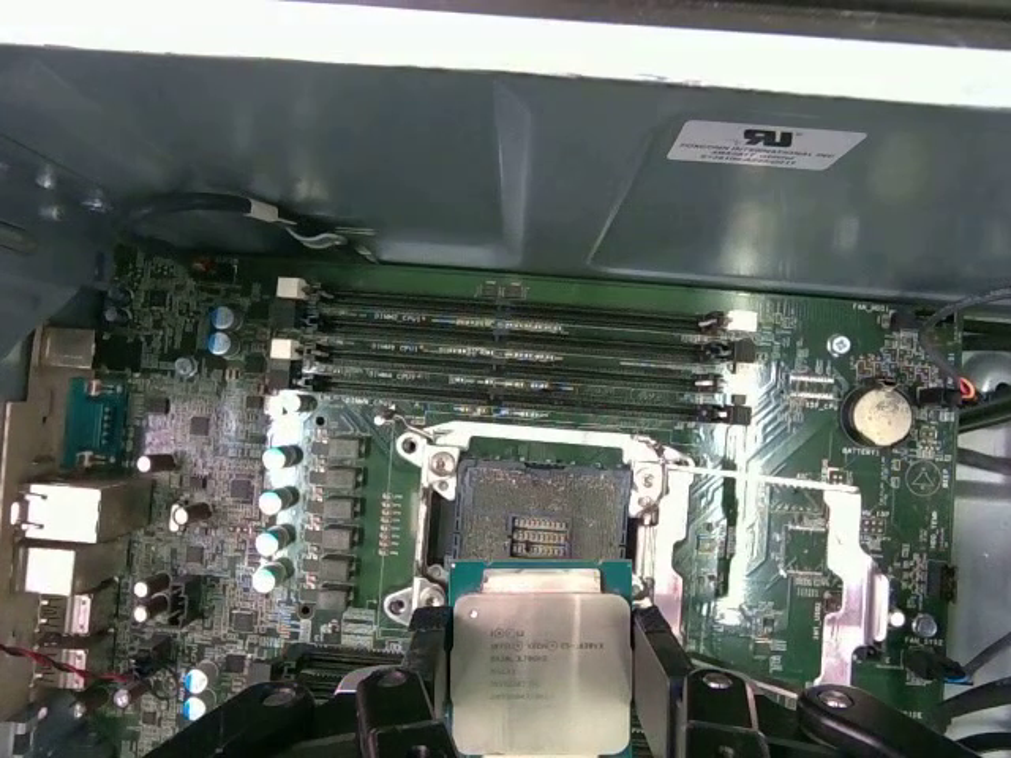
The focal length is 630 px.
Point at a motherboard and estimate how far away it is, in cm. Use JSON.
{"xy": [345, 427], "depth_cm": 21.9}
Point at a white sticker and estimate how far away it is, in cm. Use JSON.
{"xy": [806, 149], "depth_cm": 11.0}
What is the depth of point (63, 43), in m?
0.073
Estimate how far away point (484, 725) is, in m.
0.148
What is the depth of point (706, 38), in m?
0.070
